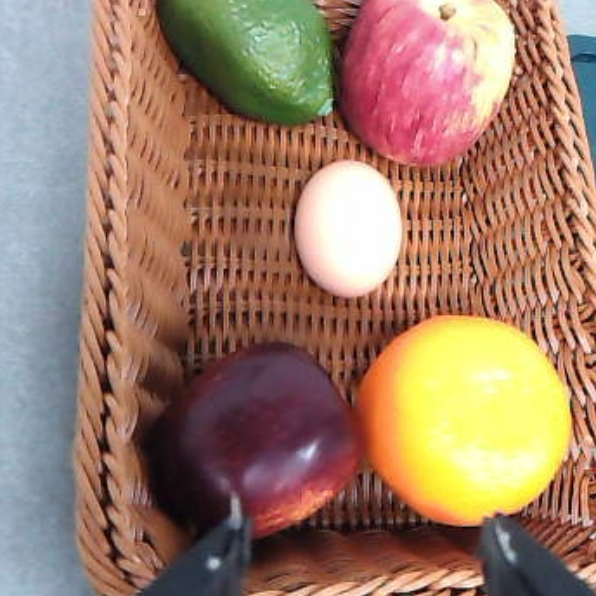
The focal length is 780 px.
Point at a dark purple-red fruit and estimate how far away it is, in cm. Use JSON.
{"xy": [260, 430], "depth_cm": 24.3}
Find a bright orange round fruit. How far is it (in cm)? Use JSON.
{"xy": [461, 404], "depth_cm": 26.6}
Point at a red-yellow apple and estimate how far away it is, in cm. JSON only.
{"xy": [427, 66], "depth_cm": 30.6}
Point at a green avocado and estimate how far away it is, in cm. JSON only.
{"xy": [245, 30], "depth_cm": 30.7}
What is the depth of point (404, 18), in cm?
30.6
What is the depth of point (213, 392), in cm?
24.9
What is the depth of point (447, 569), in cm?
25.7
